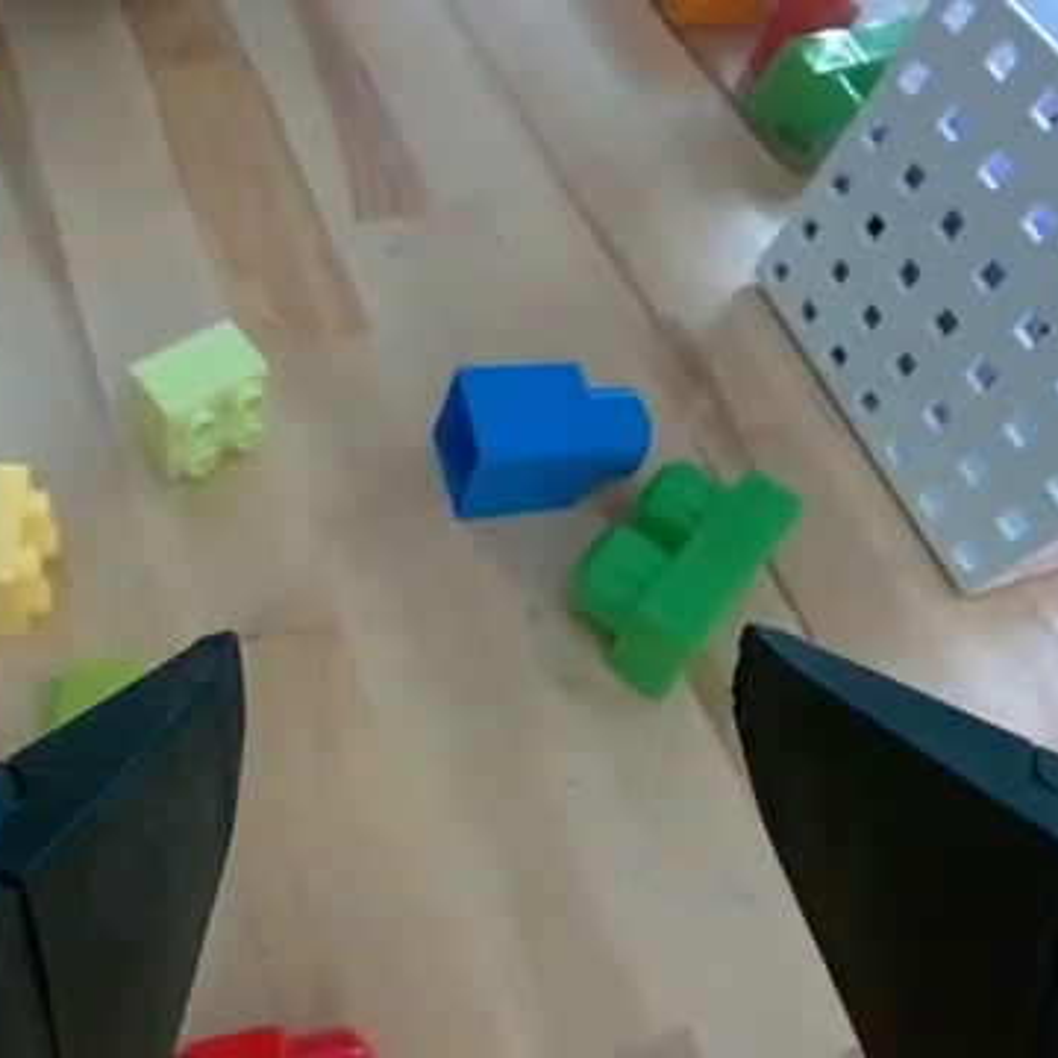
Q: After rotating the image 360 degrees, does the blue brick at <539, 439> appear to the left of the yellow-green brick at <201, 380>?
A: no
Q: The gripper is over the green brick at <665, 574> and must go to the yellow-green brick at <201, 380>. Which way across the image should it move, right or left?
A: left
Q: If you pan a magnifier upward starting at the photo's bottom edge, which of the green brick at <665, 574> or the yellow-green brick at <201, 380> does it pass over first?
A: the green brick
